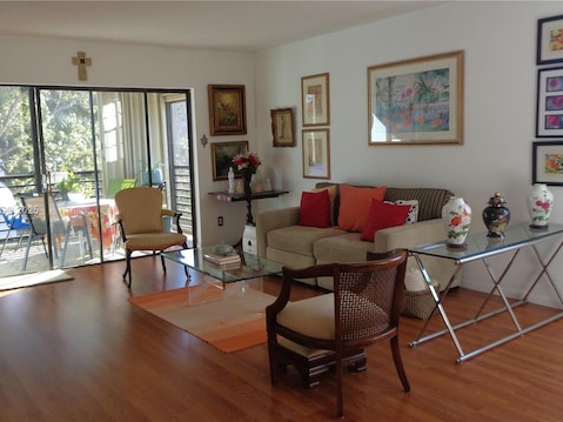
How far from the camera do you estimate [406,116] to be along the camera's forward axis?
5.29 meters

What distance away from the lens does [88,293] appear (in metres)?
5.15

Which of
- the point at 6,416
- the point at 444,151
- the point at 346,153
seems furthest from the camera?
the point at 346,153

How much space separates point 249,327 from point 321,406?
4.22 ft

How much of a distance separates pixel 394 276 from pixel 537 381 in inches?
39.9

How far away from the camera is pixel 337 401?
2802 millimetres

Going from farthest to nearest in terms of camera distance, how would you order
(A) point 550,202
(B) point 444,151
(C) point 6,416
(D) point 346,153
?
(D) point 346,153
(B) point 444,151
(A) point 550,202
(C) point 6,416

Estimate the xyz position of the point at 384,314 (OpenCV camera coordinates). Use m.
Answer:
(0.53, 0.53, 2.97)

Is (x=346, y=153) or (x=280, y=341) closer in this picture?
(x=280, y=341)

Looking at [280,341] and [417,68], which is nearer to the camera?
[280,341]

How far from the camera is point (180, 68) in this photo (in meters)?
6.62

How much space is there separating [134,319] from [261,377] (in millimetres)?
1505

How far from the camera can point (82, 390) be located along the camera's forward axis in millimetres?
3152

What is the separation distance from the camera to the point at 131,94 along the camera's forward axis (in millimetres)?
6413

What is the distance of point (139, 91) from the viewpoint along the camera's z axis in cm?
646

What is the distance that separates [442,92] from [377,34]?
95 centimetres

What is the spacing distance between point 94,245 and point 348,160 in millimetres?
2936

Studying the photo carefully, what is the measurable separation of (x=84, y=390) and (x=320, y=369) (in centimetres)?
131

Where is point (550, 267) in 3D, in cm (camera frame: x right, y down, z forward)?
(202, 42, 439)

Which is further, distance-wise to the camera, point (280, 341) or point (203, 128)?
point (203, 128)

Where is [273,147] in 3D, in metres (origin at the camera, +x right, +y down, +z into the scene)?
(-0.10, -0.78, 7.03)

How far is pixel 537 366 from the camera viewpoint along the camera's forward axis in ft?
11.0

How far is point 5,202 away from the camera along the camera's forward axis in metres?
5.74
